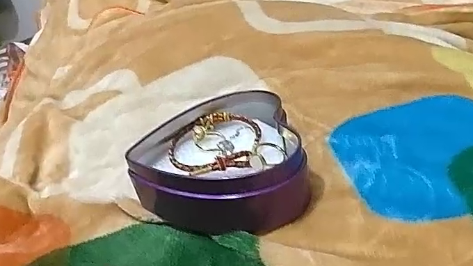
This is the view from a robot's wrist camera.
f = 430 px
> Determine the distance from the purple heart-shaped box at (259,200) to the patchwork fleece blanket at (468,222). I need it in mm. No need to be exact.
101
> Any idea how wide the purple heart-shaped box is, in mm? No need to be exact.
95
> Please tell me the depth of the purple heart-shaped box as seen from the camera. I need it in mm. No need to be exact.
205
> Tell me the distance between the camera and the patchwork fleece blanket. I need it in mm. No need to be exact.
187
